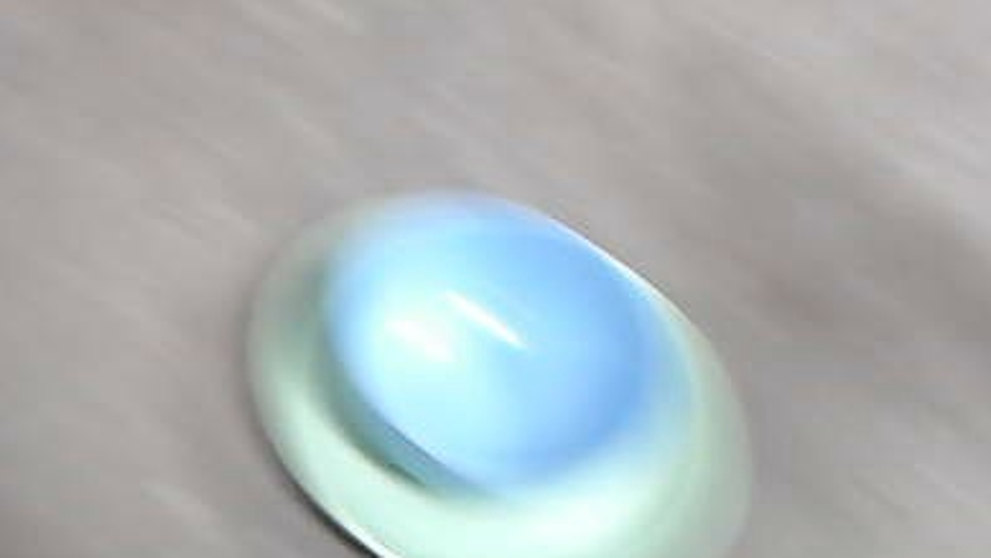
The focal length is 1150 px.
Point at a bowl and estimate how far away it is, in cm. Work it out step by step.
Location: (495, 355)
Edges: (327, 342), (663, 342)
Apparent size = 663 − 327 = 336 px
True size ≈ 14.2 cm
Distance from the camera = focal length × true size / apparent size = 1150 × 14.2 / 336 = 48.6 cm
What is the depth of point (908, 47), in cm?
73.1
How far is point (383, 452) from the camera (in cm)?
48.0
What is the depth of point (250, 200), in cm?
54.0
